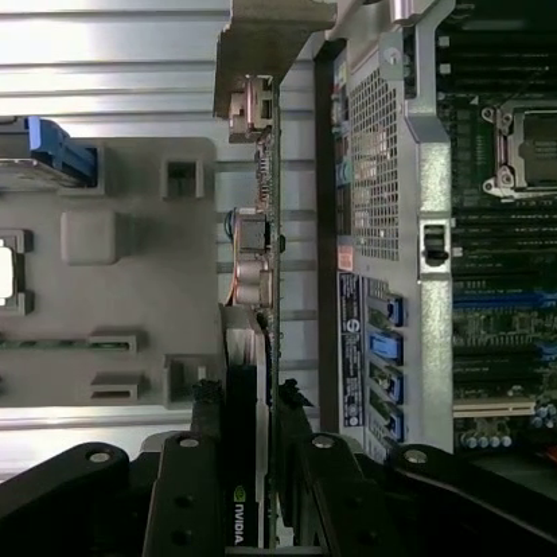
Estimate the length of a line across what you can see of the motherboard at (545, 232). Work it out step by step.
Actual size ≈ 30.8 cm
Edge pixels: (545, 34), (545, 432)
Size in the image = 432 - 34 = 398 px
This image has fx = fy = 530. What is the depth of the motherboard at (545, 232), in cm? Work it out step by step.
Depth = focal length × actual size / size in the image = 530 × 30.8 / 398 = 41.0 cm
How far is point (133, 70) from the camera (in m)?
0.413
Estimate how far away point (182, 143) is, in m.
0.412
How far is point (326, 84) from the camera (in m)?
0.402
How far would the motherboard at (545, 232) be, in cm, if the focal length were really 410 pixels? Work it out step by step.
Depth = focal length × actual size / size in the image = 410 × 30.8 / 398 = 31.7 cm
